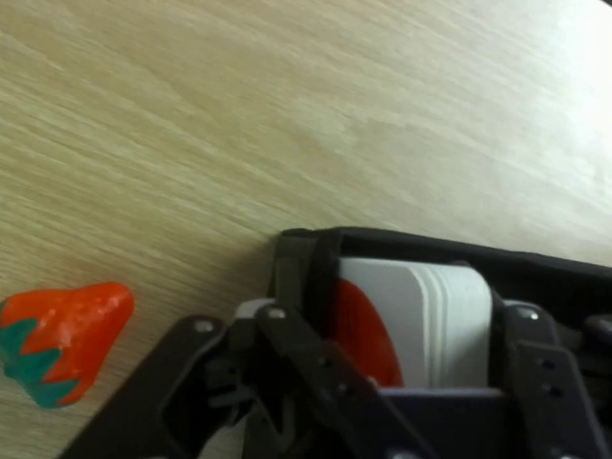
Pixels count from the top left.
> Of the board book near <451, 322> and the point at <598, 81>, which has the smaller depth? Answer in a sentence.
It's the board book near <451, 322>.
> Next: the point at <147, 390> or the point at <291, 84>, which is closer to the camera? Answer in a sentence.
The point at <147, 390> is nearer the lens.
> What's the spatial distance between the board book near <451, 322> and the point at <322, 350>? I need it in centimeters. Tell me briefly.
Roughly 4.5 cm in a straight line.
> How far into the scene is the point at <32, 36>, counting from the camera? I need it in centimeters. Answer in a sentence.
It's roughly 18.5 cm from the lens.
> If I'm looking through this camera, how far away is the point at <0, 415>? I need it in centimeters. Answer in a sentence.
The camera is 18.3 cm from the point at <0, 415>.
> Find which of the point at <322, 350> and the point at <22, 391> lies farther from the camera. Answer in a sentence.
The point at <22, 391> is further away.
